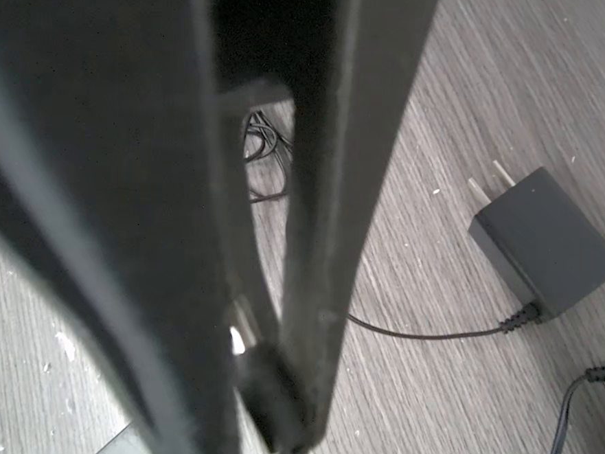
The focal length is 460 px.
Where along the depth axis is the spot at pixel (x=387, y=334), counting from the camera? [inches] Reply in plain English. About 8 in from the camera.
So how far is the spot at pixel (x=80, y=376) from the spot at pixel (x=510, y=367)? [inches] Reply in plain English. Roughly 8 in in a straight line.
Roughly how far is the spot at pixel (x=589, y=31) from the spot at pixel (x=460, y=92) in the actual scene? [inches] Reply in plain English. 3 in
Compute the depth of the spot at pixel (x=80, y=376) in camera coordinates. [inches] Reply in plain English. Its depth is about 9 in.
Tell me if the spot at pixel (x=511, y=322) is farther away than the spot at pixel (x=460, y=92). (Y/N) N
